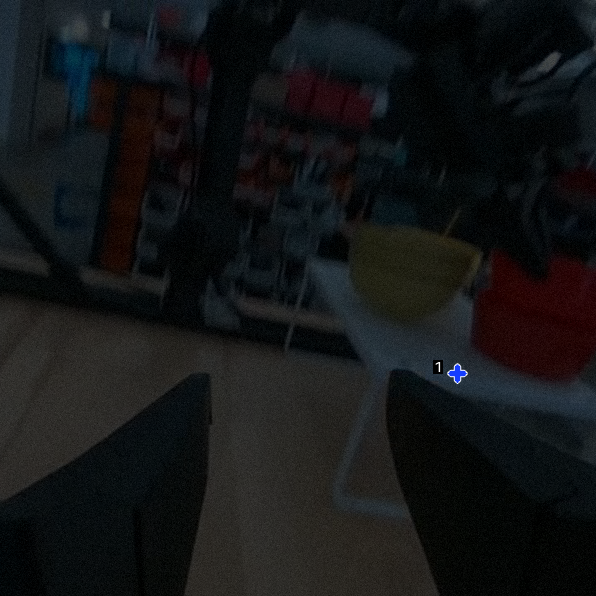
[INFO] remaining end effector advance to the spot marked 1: 0.297 m
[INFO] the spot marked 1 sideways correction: 0.169 m to the right
